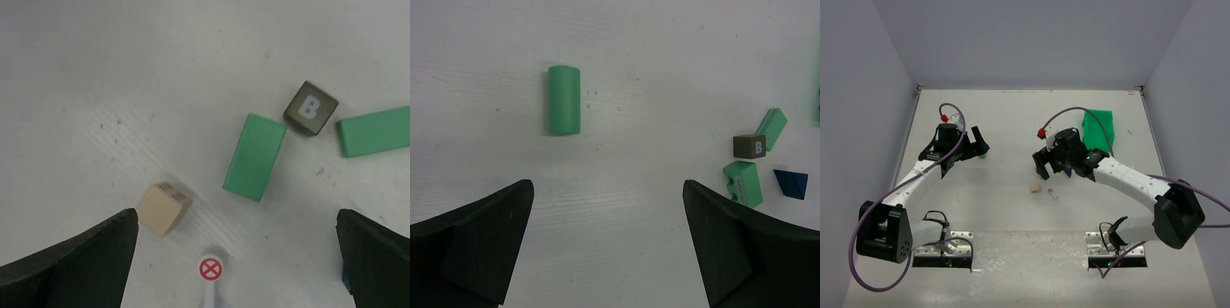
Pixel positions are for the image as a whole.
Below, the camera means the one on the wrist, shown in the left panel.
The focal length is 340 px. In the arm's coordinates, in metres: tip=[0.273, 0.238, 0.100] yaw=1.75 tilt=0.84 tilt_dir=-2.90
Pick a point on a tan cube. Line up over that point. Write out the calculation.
Tan cube: at (165, 208)
Spot straight below the gripper: (252, 189)
Error right in the image ≈ -0.064 m
Error up in the image ≈ -0.015 m
Image right, in the arm's axes = (cos(yaw), sin(yaw)) = (cos(1.75), sin(1.75)) = (-0.178, 0.984)
Image up, in the arm's axes = (-sin(yaw), cos(yaw)) = (-0.984, -0.178)
Move = error right × image right + error up × image up = -0.064 × (-0.178, 0.984) + (-0.015) × (-0.984, -0.178) = (0.026, -0.060) m
Goal = tip + move = (0.273, 0.238) + (0.026, -0.060) = (0.299, 0.178) m
Length of the move = √(0.026² + (-0.060)²) = 0.065 m
Lined up before moving (within 0.02 m)? 0.065 ≥ 0.02, so no
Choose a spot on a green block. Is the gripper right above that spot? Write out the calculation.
Green block: at (254, 156)
Spot straight below the gripper: (252, 189)
Error right in the image ≈ 0.002 m
Error up in the image ≈ 0.023 m
Image right, in the arm's axes = (cos(yaw), sin(yaw)) = (cos(1.75), sin(1.75)) = (-0.178, 0.984)
Image up, in the arm's axes = (-sin(yaw), cos(yaw)) = (-0.984, -0.178)
Move = error right × image right + error up × image up = 0.002 × (-0.178, 0.984) + 0.023 × (-0.984, -0.178) = (-0.023, -0.002) m
Goal = tip + move = (0.273, 0.238) + (-0.023, -0.002) = (0.250, 0.236) m
Length of the move = √((-0.023)² + (-0.002)²) = 0.023 m
Lined up (within 0.02 m)? 0.023 ≥ 0.02, so no
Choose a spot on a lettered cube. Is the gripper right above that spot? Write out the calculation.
Lettered cube: at (311, 107)
Spot straight below the gripper: (252, 189)
Error right in the image ≈ 0.042 m
Error up in the image ≈ 0.057 m
Image right, in the arm's axes = (cos(yaw), sin(yaw)) = (cos(1.75), sin(1.75)) = (-0.178, 0.984)
Image up, in the arm's axes = (-sin(yaw), cos(yaw)) = (-0.984, -0.178)
Move = error right × image right + error up × image up = 0.042 × (-0.178, 0.984) + 0.057 × (-0.984, -0.178) = (-0.064, 0.031) m
Goal = tip + move = (0.273, 0.238) + (-0.064, 0.031) = (0.209, 0.269) m
Length of the move = √((-0.064)² + 0.031²) = 0.071 m
Lined up (within 0.02 m)? 0.071 ≥ 0.02, so no
